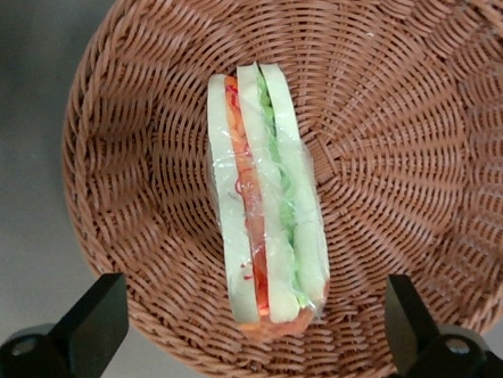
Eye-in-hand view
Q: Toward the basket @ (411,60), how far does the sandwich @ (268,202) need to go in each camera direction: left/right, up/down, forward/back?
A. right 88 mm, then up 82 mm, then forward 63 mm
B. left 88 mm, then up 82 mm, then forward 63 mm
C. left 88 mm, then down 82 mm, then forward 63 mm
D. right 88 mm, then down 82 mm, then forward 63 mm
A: A
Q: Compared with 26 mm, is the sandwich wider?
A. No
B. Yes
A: B
